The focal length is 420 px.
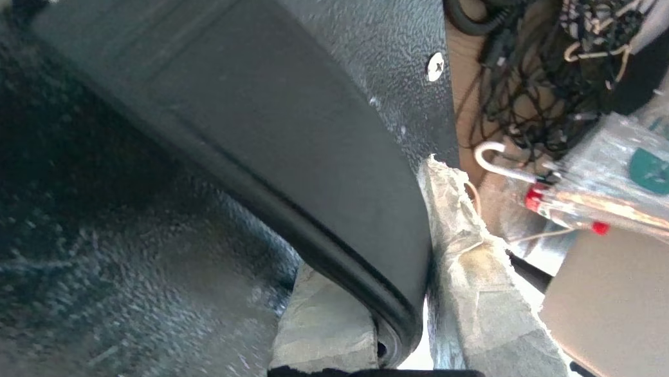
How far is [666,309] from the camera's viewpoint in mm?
702

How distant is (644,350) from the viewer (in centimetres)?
71.7

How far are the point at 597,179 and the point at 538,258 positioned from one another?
0.393 m

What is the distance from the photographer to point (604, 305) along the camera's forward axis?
30.81 inches

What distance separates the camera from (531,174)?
2.587ft

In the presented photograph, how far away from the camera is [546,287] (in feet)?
3.059

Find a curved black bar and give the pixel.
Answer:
[304,175]

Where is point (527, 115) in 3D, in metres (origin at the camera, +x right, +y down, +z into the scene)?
(0.368, -0.138, 0.769)

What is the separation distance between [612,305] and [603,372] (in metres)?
0.129

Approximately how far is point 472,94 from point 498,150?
0.496 feet

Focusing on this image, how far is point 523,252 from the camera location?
1.013 metres

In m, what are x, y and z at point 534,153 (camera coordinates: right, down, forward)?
(0.398, -0.069, 0.801)

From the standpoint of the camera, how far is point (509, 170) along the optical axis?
0.802 meters

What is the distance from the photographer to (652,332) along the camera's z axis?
0.711m
